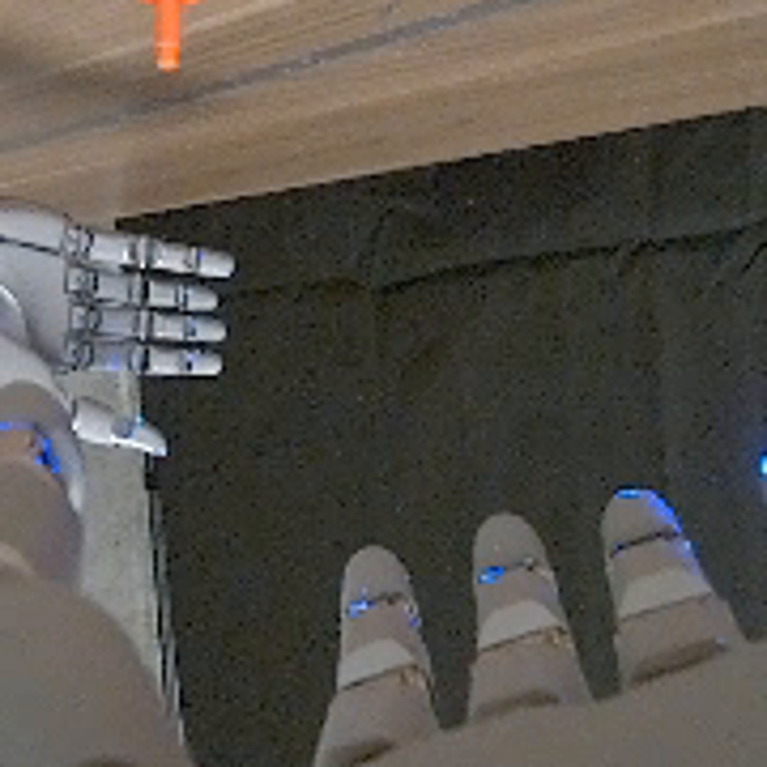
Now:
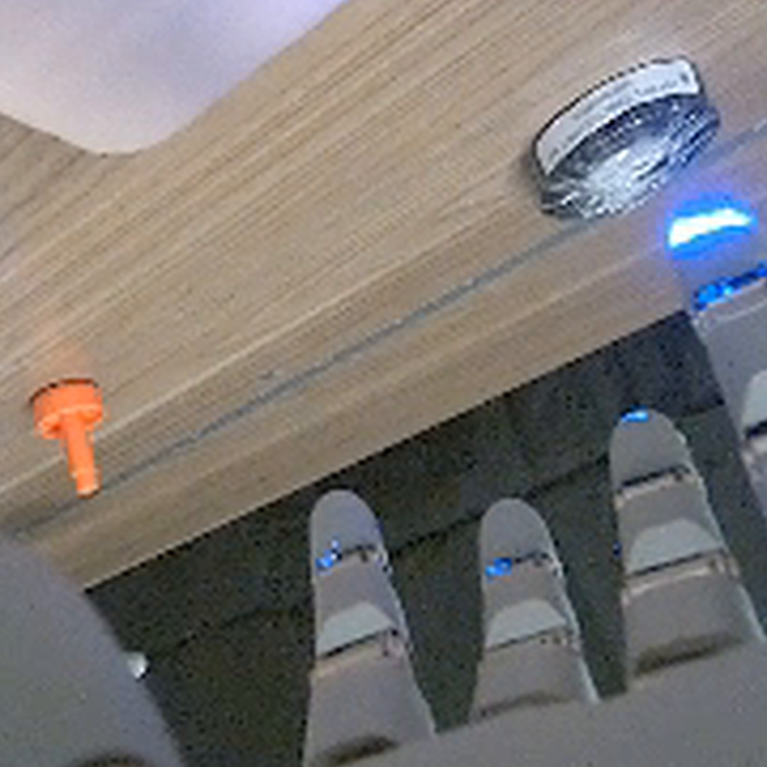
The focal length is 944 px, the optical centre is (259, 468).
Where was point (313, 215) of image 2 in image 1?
out of view
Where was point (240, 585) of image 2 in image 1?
[333, 243]
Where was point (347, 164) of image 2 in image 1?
out of view
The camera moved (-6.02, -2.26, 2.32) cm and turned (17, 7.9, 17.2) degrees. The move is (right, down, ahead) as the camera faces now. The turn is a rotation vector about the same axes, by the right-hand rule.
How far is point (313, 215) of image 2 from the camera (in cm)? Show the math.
Match in image 1: out of view, so can't triangulate
Depth ≈ 39.7 cm
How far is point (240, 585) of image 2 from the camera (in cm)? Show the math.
Match in image 1: (333, 243)
Lens distortion: small, but non-square pixels can throw off triangulation
Depth ≈ 99.1 cm
